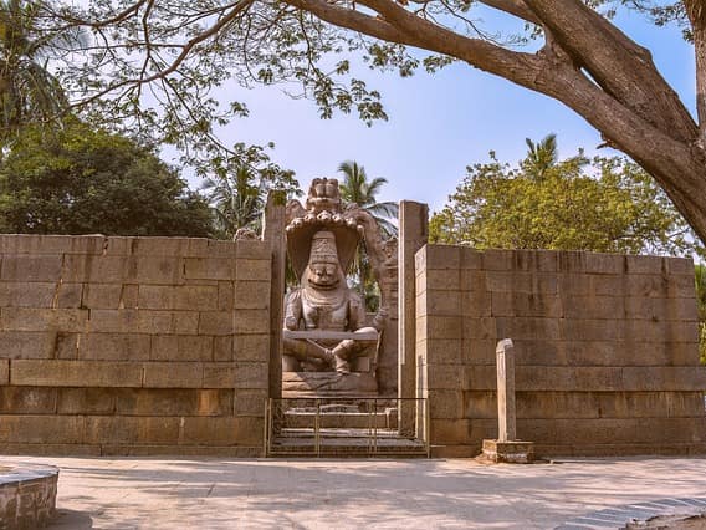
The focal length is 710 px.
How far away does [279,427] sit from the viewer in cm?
1008

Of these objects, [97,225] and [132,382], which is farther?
[97,225]

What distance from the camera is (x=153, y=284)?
9.83 meters

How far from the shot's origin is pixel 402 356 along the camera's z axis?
1079cm

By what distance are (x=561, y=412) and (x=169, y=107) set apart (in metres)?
6.93

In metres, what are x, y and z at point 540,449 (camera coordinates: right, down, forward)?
(2.59, 2.56, 9.81)

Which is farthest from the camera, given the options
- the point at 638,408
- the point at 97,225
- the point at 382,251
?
the point at 97,225

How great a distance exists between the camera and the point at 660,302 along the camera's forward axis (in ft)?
34.8

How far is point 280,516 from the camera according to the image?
551cm

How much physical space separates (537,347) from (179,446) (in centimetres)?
514

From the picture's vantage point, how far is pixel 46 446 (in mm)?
9326

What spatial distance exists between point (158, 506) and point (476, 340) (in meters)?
5.42

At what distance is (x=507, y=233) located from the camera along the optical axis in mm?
23816

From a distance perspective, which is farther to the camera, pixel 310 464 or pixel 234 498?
pixel 310 464

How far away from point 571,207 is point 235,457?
1668 cm

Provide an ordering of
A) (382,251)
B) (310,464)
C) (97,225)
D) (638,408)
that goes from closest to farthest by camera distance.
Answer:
(310,464) < (638,408) < (382,251) < (97,225)

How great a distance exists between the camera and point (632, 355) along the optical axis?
33.9 ft

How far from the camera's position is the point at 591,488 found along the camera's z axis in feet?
22.6

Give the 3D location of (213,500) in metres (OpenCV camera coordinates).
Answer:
(-1.21, 2.04, 6.14)

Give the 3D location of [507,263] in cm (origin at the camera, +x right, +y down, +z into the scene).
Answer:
(226, -3, 1032)

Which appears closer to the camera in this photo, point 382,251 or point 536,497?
point 536,497

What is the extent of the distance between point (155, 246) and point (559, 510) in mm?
6496

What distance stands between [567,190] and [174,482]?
18935 mm
